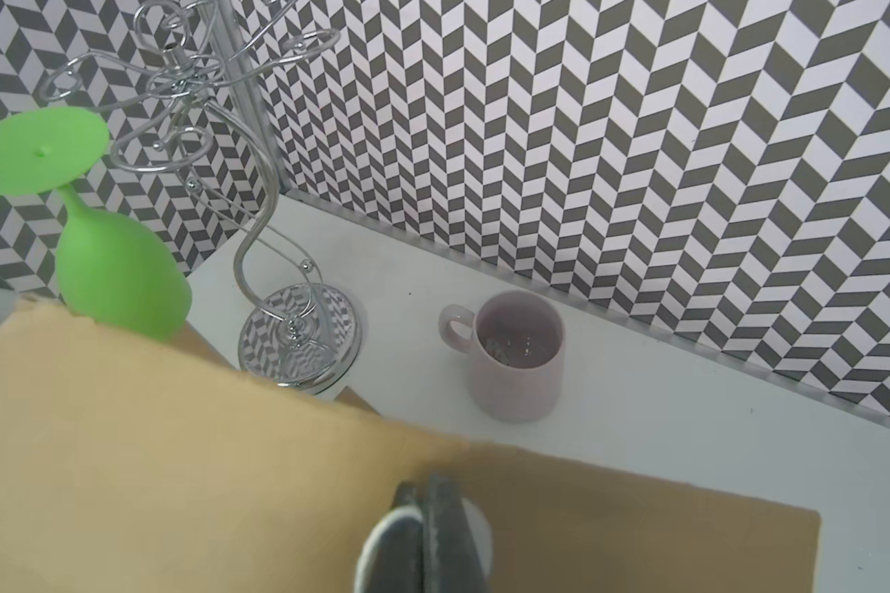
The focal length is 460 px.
**Distance of the shiny chrome stand at pixel [299, 344] relative to the pink ceramic mug at pixel [515, 344]?
[1] 37.9 cm [2] 25.1 cm**
[2]

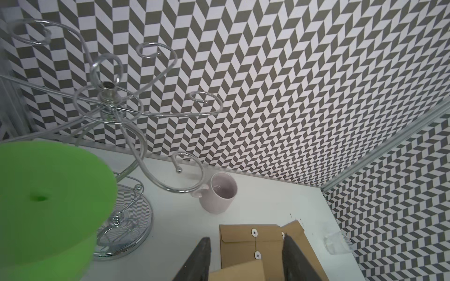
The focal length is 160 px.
**Distance of the cup at pixel [338, 243] relative to the pale pink ceramic mug at pixel [216, 194]?
[1] 90.3 cm [2] 54.6 cm**
[2]

